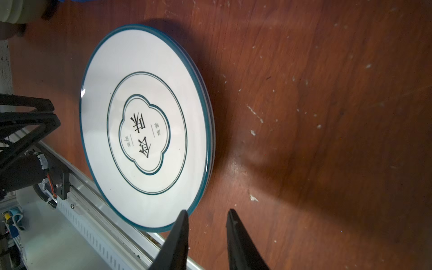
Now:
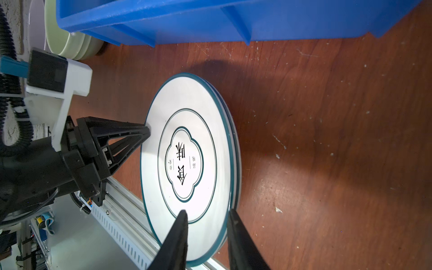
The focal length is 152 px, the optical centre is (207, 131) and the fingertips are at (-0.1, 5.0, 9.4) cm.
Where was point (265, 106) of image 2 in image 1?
[238, 69]
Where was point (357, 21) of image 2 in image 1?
out of view
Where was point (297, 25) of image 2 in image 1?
out of view
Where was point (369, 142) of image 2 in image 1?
[368, 108]
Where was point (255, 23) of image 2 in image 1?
out of view
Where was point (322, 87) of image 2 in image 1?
[309, 35]
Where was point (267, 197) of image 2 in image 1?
[241, 184]
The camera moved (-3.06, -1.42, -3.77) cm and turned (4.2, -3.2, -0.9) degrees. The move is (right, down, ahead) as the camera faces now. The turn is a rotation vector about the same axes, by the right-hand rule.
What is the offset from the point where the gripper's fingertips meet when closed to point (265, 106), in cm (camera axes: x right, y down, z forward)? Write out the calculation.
In image 1: (238, 69)
Lens distortion: small
Corrected for the turn = (238, 69) rotated by (-4.2, 3.2, 0.9) degrees = (247, 81)
Shift in y = 81 - 106 = -25 px
Pixels from centre = 81 - 131 = -50 px
Depth = (focal length × move down - pixels from centre × move ahead) / shift = (152 × (-1.42) - (-50) × (-3.77)) / (-25) = (-215.84 - 188.5) / (-25) = -404.34 / (-25) = 16.2 cm
Right of the camera ≈ 6.2 cm
Down from the camera ≈ -2.5 cm
From the fingertips = (right, down, depth) - fingertips = (6.2, -2.5, 16.2) - (-0.1, 5.0, 9.4) = (6.3, -7.5, 6.8) cm
Between the fingers? no
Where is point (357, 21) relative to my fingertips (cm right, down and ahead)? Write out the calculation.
In image 1: out of view, so can't triangulate
Estimated depth ≈ 10.8 cm
Right of the camera ≈ 10.7 cm
Down from the camera ≈ -7.4 cm
From the fingertips = (right, down, depth) - fingertips = (10.7, -7.4, 10.8) - (-0.1, 5.0, 9.4) = (10.8, -12.4, 1.4) cm
Between the fingers? no
